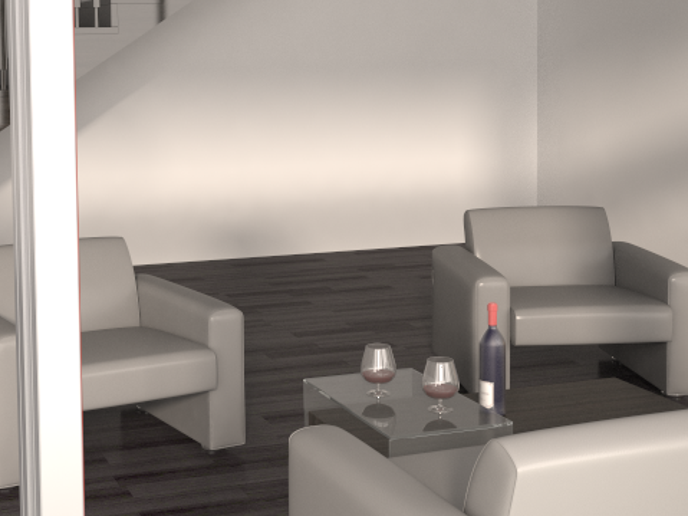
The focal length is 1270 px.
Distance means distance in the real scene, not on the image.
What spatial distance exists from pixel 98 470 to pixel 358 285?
11.7 feet

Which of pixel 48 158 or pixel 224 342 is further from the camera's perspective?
pixel 224 342

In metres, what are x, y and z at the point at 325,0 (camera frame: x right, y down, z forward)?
(-0.13, -1.80, 8.82)

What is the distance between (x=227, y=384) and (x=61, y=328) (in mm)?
3024

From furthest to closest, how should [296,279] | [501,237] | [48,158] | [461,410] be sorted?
[296,279]
[501,237]
[461,410]
[48,158]

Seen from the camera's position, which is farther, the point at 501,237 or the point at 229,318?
the point at 501,237

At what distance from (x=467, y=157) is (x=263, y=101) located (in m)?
1.65

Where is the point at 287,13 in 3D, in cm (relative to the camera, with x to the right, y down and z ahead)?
(-38, -169, 873)

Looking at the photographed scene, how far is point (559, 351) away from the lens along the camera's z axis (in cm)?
625

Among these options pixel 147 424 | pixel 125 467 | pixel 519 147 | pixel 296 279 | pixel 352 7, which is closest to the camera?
pixel 125 467

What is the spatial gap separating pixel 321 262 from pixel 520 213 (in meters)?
2.96

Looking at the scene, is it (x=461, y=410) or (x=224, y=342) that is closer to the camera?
(x=461, y=410)

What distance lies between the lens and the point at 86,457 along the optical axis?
4.61 metres

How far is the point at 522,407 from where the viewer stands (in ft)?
14.4

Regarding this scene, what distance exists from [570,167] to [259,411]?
4697 millimetres

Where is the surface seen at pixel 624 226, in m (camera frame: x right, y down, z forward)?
(1.87, -0.22, 8.75)

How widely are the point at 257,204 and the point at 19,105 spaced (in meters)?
7.25

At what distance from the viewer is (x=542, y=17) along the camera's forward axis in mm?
9443

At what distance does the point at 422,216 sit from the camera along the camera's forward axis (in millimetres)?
9376

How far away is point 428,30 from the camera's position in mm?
9171

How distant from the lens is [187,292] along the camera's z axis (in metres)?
4.81

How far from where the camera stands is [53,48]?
1.54 metres

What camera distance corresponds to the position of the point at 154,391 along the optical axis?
14.3 feet
